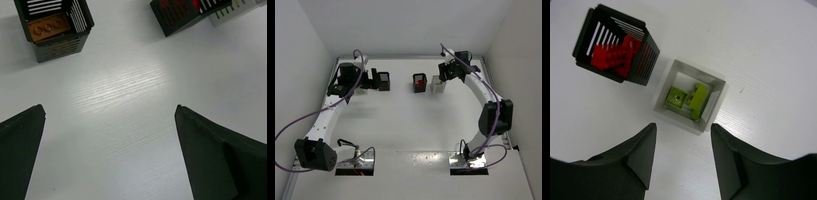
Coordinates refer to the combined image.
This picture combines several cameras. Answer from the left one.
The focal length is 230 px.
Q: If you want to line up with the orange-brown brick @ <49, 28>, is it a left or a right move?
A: left
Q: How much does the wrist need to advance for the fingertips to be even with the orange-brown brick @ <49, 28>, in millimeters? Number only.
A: 227
